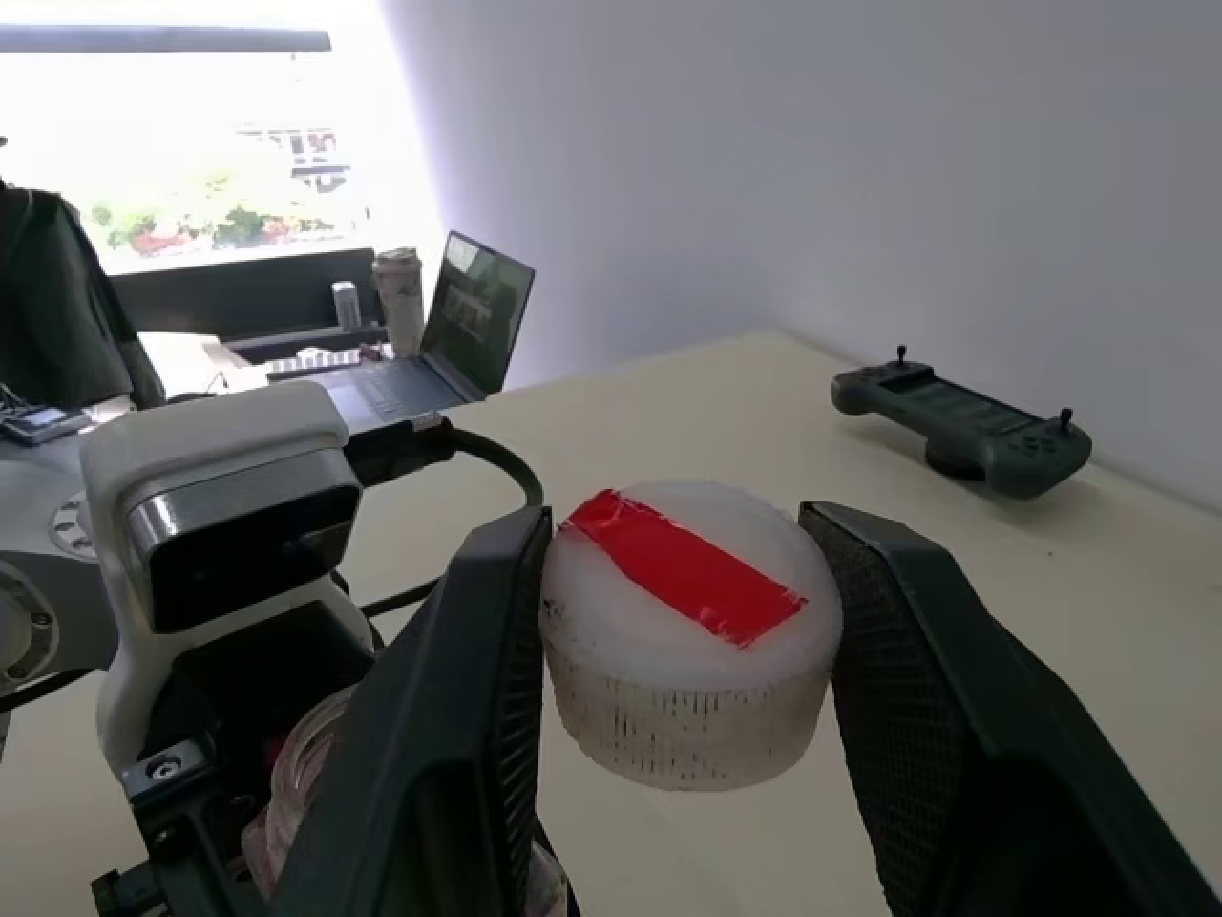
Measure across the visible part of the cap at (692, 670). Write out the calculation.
Physical span ≈ 3.8 cm
Opposite edges: (692, 482), (692, 789)
Span in pixels = 789 - 482 = 307 px
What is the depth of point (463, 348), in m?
1.136
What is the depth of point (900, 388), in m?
0.660
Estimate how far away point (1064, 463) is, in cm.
52.4
